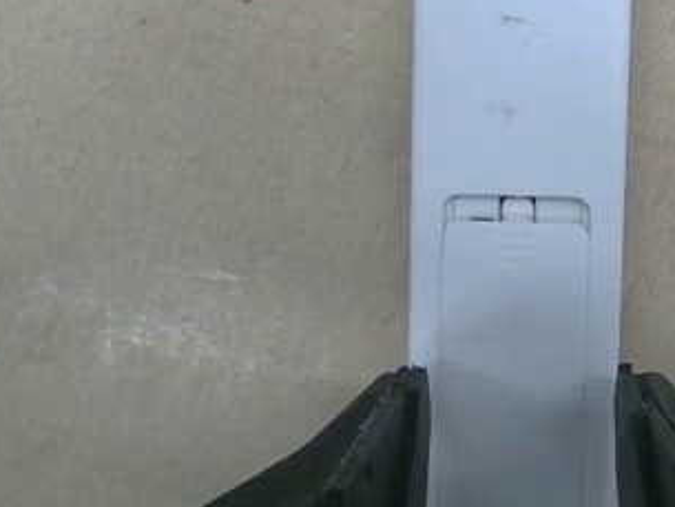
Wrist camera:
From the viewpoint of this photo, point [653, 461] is 11.8cm away.
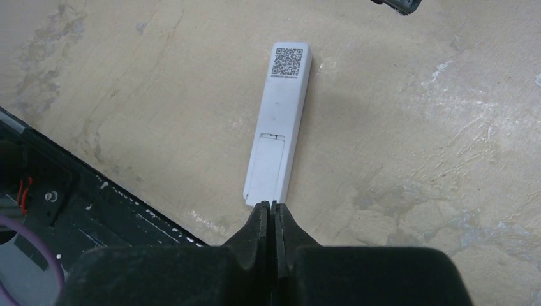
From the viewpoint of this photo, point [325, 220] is 24.2cm away.
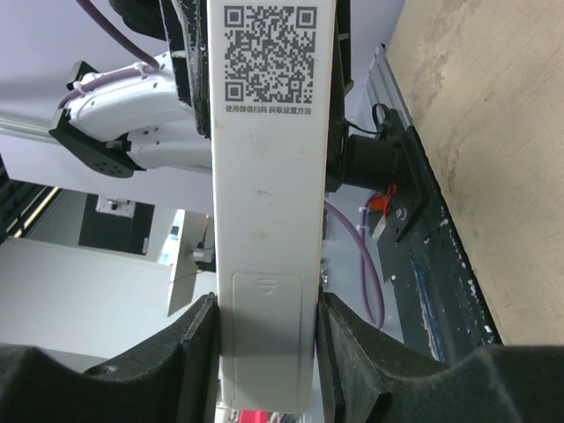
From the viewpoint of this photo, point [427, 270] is 36.2cm away.
